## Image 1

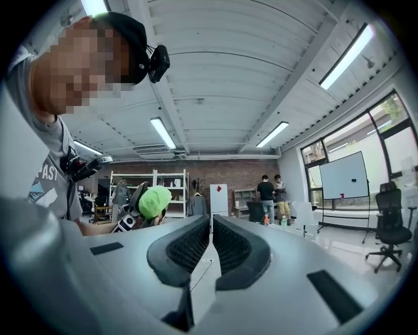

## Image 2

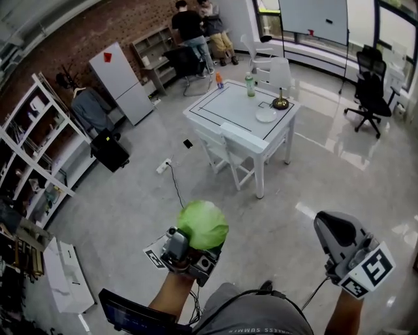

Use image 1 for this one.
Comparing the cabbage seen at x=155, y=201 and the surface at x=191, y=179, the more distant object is the surface at x=191, y=179.
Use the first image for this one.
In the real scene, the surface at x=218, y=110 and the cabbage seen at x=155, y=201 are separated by 2.09 metres, point to point.
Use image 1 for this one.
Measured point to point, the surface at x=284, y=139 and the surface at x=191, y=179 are 3.73 metres apart.
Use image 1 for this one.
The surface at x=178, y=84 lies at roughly 1.24 metres from the camera.
